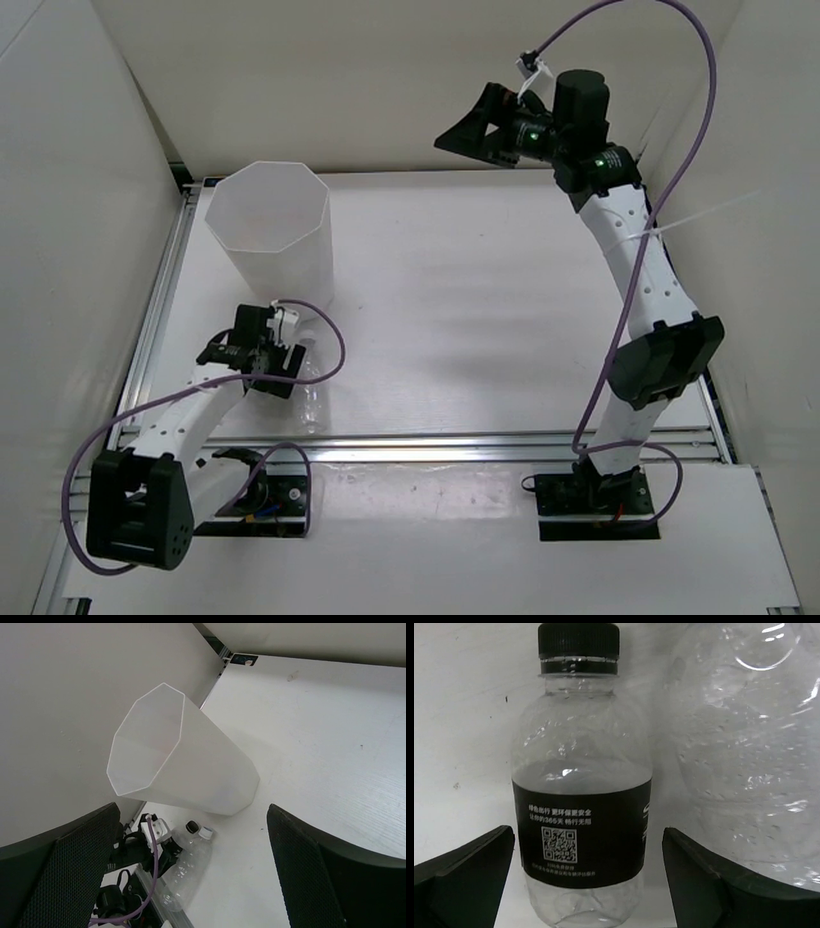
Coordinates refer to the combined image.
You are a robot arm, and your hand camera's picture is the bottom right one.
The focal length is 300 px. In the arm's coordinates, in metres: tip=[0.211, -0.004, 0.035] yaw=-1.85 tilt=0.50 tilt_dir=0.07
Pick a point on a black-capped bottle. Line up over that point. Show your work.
Black-capped bottle: at (580, 805)
Going straight down, the gripper lands at: (586, 833)
Gap right in the image ≈ 0.005 m (measured in the arm's xy plane; from this camera angle, the point appears left of the landing spot)
Gap up in the image ≈ 0.030 m
Image right, in the arm's axes = (cos(yaw), sin(yaw)) = (cos(-1.85), sin(-1.85)) = (-0.276, -0.961)
Image up, in the arm's axes = (-sin(yaw), cos(yaw)) = (0.961, -0.276)
Move = gap right · image right + gap up · image up = 0.005 · (-0.276, -0.961) + 0.030 · (0.961, -0.276) = (0.027, -0.013) m
Goal = tip + move = (0.211, -0.004) + (0.027, -0.013) = (0.238, -0.017) m
Length of the move = √(0.027² + (-0.013)²) = 0.030 m
Lined up already (within 0.02 m)? 0.030 ≥ 0.02, so no
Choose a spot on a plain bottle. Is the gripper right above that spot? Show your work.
Plain bottle: at (753, 752)
Going straight down, the gripper lands at: (586, 833)
Gap right in the image ≈ 0.079 m
Gap up in the image ≈ 0.038 m
Image right, in the arm's axes = (cos(yaw), sin(yaw)) = (cos(-1.85), sin(-1.85)) = (-0.276, -0.961)
Image up, in the arm's axes = (-sin(yaw), cos(yaw)) = (0.961, -0.276)
Move = gap right · image right + gap up · image up = 0.079 · (-0.276, -0.961) + 0.038 · (0.961, -0.276) = (0.015, -0.086) m
Goal = tip + move = (0.211, -0.004) + (0.015, -0.086) = (0.226, -0.090) m
Length of the move = √(0.015² + (-0.086)²) = 0.087 m
Lined up (within 0.02 m)? 0.087 ≥ 0.02, so no
